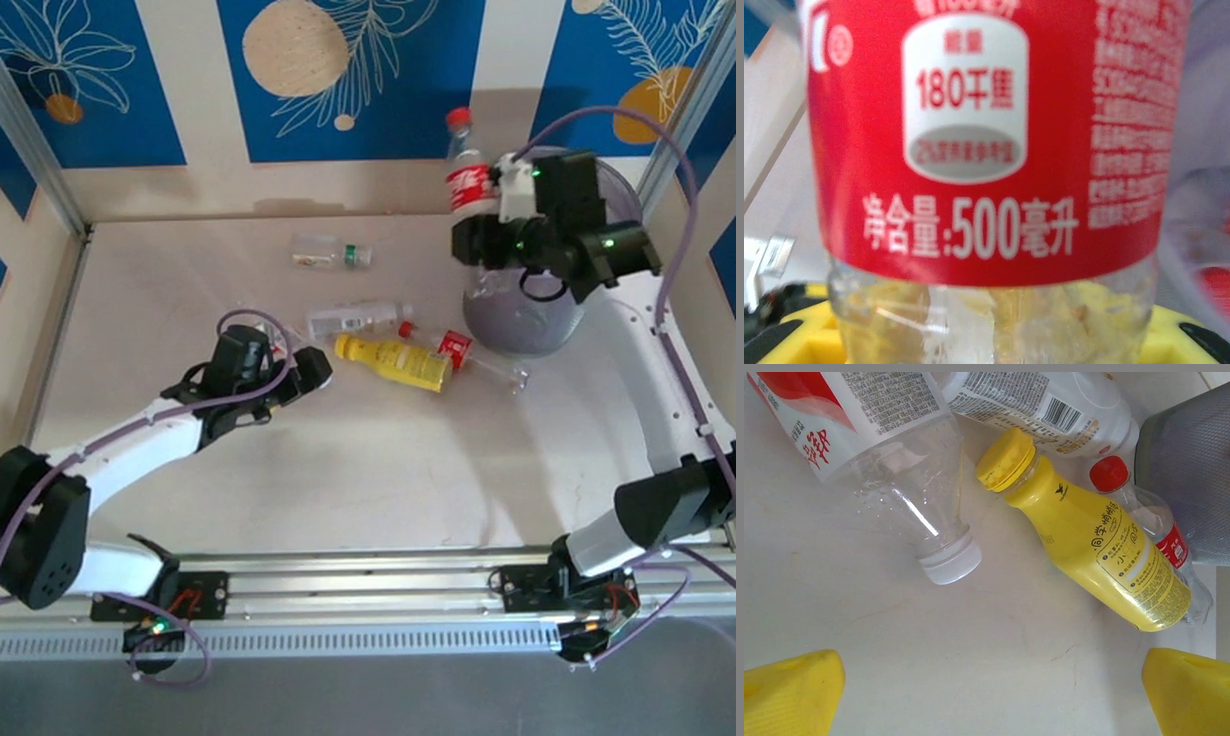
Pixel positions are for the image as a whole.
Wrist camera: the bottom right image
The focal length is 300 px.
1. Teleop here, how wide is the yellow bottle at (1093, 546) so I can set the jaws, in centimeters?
It measures about 6.2 cm.
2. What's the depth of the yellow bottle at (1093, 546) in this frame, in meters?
Close to 0.205 m.
